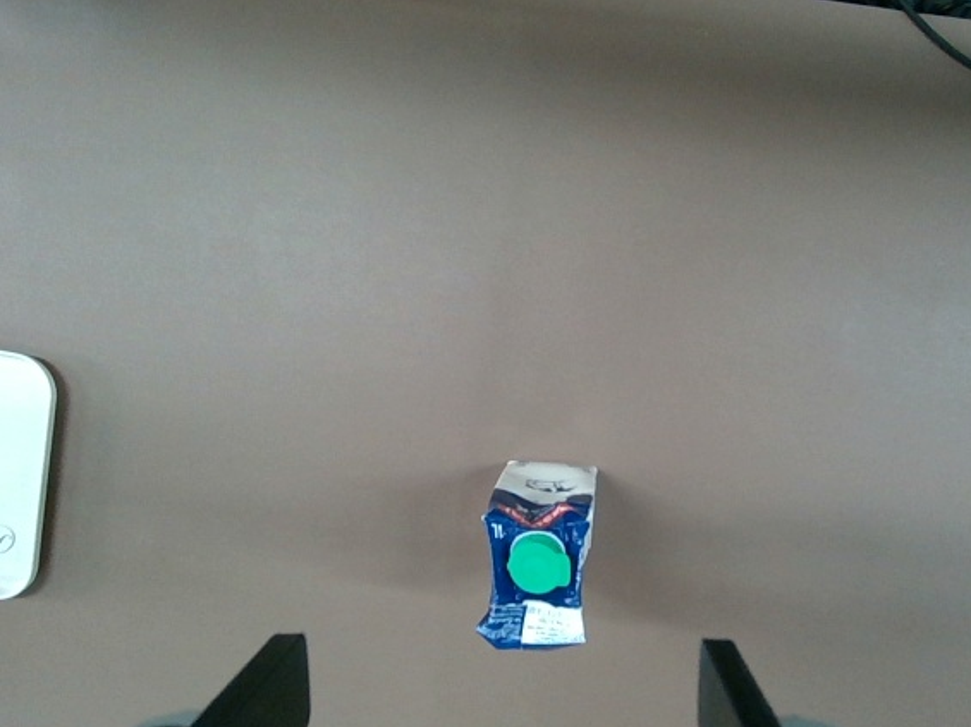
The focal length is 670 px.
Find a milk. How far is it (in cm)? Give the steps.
Location: (537, 574)
Edges: (489, 553), (585, 559)
Size in the image = √((585 - 489)² + (559 - 553)²) = 96 px
Physical size ≈ 5.6 cm
Depth = focal length × physical size / size in the image = 670 × 5.6 / 96 = 39.1 cm
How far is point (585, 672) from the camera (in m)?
0.572
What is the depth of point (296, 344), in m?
0.560
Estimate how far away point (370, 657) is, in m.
0.583
